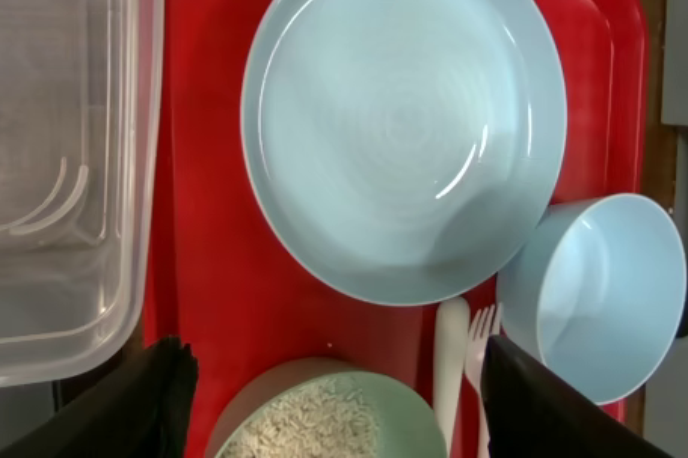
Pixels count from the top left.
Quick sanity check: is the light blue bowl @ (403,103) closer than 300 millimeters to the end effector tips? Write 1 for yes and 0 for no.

1

